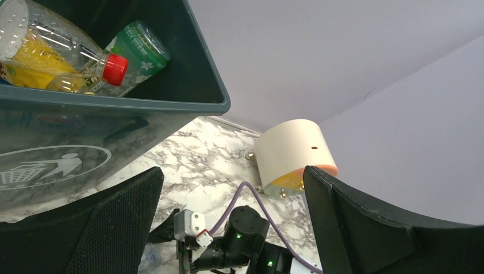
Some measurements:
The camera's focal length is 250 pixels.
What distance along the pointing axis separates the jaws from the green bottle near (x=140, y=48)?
19.3 centimeters

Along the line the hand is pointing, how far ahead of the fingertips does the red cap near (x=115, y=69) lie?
14.8 centimeters

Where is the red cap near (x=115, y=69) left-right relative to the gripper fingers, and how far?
Left 13.0 centimeters

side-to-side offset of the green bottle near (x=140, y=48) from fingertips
Left 11.6 centimeters

